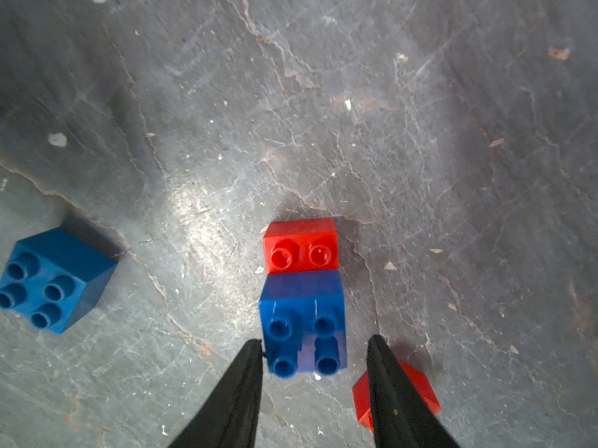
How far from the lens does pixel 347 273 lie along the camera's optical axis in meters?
0.129

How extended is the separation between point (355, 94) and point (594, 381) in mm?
209

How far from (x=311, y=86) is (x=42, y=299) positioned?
14.8 centimetres

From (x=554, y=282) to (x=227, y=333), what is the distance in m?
0.177

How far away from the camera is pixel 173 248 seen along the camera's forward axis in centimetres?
13.0

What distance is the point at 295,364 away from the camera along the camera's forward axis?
85 millimetres

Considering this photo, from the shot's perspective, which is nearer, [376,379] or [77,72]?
[376,379]

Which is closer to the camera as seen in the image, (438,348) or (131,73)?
(131,73)

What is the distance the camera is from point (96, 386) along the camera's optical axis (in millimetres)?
157

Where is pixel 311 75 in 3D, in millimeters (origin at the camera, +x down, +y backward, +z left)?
(-59, -105, -5)

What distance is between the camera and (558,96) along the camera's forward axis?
0.103 metres

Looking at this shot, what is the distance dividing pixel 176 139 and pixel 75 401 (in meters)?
0.162

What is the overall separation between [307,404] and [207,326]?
75mm

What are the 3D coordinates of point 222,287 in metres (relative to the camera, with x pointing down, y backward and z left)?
(0.031, -0.135, 0.040)

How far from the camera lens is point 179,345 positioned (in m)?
0.146

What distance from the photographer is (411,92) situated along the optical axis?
10.5 cm

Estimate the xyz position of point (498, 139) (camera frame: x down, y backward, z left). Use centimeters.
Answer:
(-3.6, -10.8, -9.1)

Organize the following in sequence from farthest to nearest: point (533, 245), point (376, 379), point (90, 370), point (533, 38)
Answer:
point (90, 370) > point (533, 245) > point (533, 38) > point (376, 379)

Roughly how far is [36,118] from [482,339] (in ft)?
0.799

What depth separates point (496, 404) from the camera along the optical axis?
5.88 inches

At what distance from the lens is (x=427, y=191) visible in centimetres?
11.6

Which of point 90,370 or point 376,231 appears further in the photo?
point 90,370

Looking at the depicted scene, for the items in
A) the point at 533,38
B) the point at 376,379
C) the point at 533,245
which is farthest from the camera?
the point at 533,245
